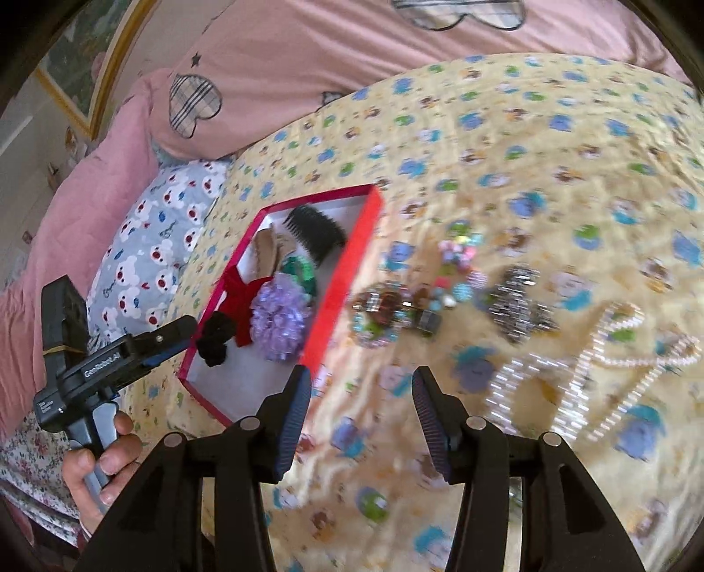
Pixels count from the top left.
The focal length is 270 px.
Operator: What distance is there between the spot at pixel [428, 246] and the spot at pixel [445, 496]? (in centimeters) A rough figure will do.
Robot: 20
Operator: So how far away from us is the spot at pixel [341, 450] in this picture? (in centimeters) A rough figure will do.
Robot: 18
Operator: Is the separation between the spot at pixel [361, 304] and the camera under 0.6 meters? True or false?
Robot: True.
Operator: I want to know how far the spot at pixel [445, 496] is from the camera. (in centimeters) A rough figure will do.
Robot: 12
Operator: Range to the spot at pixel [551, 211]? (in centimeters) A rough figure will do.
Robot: 17
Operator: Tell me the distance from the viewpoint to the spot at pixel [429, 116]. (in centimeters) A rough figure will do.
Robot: 30
